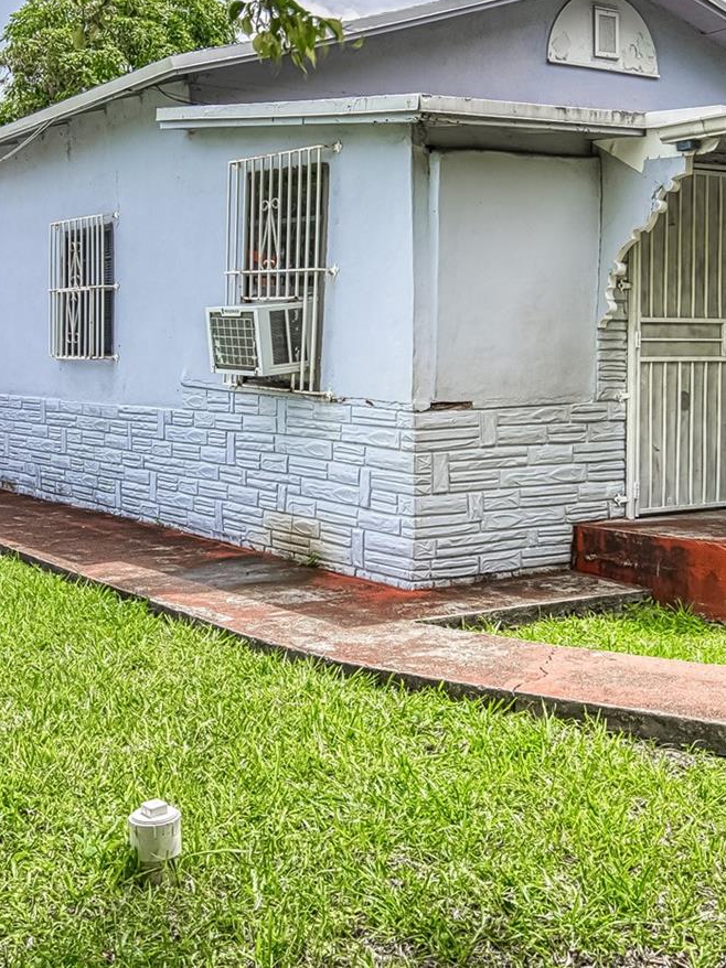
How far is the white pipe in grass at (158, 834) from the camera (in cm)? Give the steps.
Edge pixels: (154, 798), (154, 870)
Real size ≈ 19.0 cm
Size in pixels = 870 - 798 = 72 px
Focal length ≈ 1180 px
Distance = focal length × real size / size in pixels = 1180 × 19.0 / 72 = 311.4 cm
